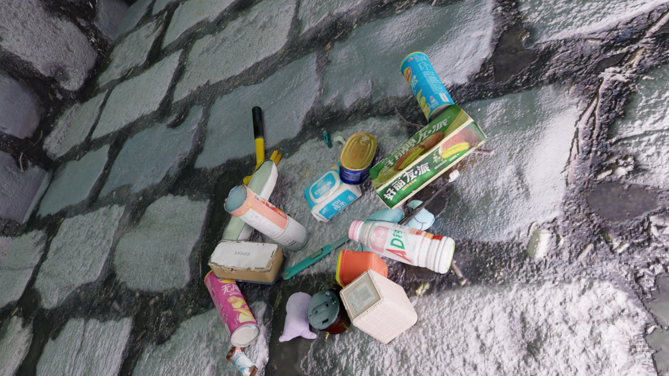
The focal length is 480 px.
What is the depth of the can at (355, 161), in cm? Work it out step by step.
Edge pixels: (365, 132), (349, 184)
Real size parallel to the image plane ~ 12.5 cm
Apparent size = sqrt((365 - 349)**2 + (184 - 132)**2) = 54 px
Distance from the camera = focal length * real size / apparent size = 480 * 12.5 / 54 = 111.1 cm
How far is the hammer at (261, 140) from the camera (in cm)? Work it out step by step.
Edge pixels: (257, 106), (247, 184)
Real size parallel to the image plane ~ 23.9 cm
Apparent size = sqrt((257 - 247)**2 + (184 - 106)**2) = 79 px
Distance from the camera = focal length * real size / apparent size = 480 * 23.9 / 79 = 145.2 cm
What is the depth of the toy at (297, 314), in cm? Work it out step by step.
Edge pixels: (297, 292), (297, 336)
Real size parallel to the image plane ~ 9.5 cm
Apparent size = 336 - 292 = 44 px
Distance from the camera = focal length * real size / apparent size = 480 * 9.5 / 44 = 103.6 cm
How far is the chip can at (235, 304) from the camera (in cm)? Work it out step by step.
Edge pixels: (211, 270), (244, 347)
Real size parallel to the image plane ~ 19.9 cm
Apparent size = sqrt((244 - 211)**2 + (347 - 270)**2) = 84 px
Distance from the camera = focal length * real size / apparent size = 480 * 19.9 / 84 = 113.7 cm
